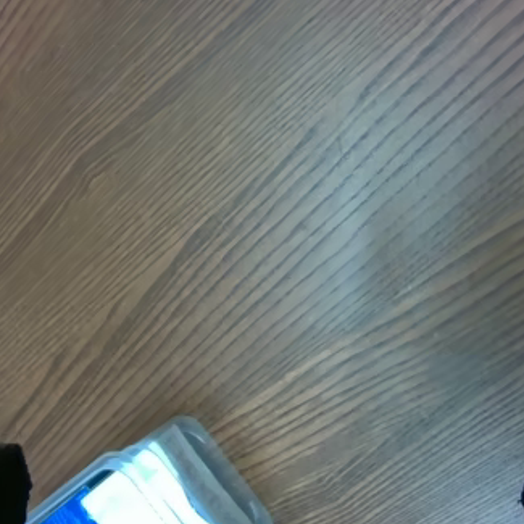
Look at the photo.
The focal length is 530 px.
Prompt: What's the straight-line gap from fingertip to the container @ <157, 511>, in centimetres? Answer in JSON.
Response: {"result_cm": 30.3}

